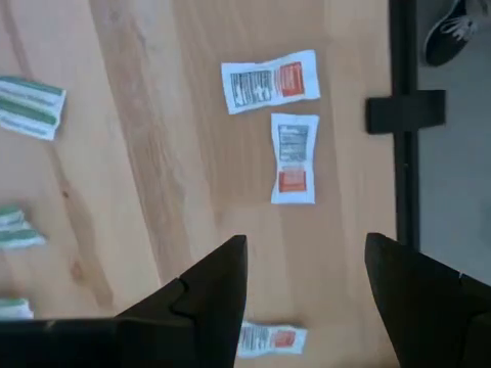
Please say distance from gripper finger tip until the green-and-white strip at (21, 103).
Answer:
It measures 19.2 centimetres.
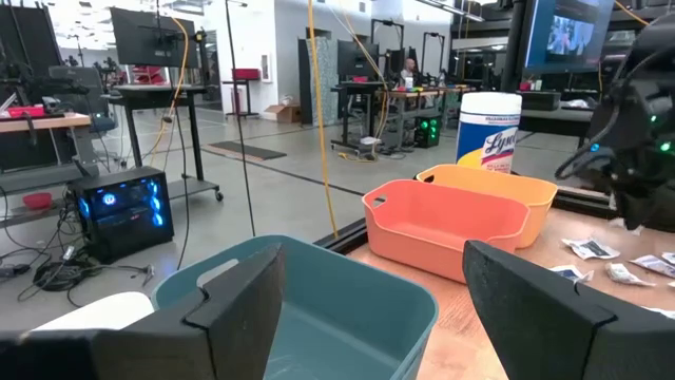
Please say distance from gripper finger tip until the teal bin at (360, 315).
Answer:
It measures 22.8 centimetres.
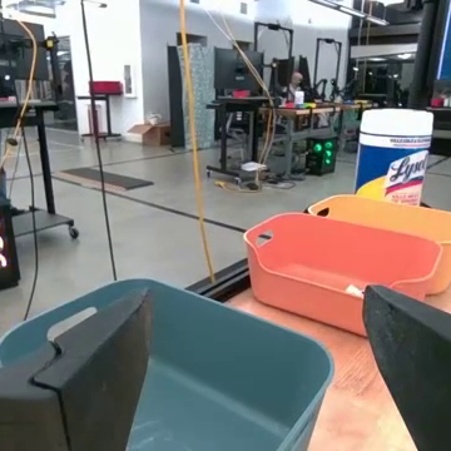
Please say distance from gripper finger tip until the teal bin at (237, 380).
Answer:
It measures 23.4 centimetres.
